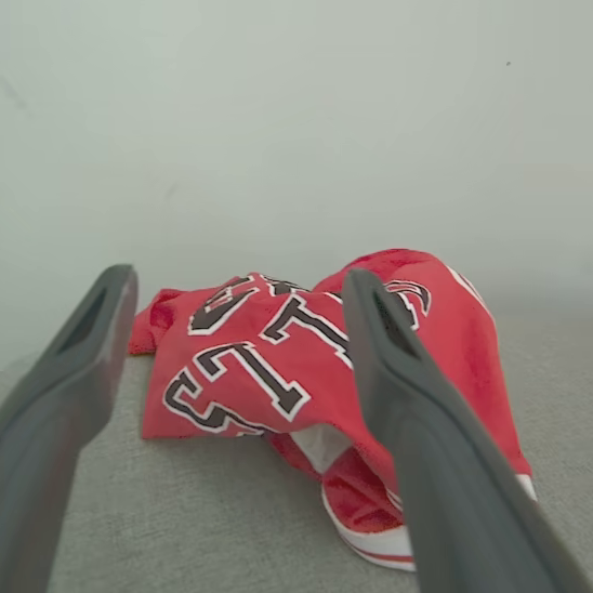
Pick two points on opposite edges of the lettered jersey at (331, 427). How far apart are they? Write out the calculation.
Actual size ≈ 11.2 cm
Endpoints: (306, 289), (355, 552)
Size in pixels = √((355 − 306)² + (552 − 289)²) = 268 px
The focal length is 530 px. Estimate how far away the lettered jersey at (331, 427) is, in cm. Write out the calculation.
Distance = focal length × actual size ÷ size in pixels = 530 × 11.2 ÷ 268 = 22.1 cm
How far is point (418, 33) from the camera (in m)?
0.557
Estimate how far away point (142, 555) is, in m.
0.217
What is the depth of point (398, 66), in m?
0.569
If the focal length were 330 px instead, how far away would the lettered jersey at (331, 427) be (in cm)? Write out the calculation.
Distance = focal length × actual size ÷ size in pixels = 330 × 11.2 ÷ 268 = 13.8 cm
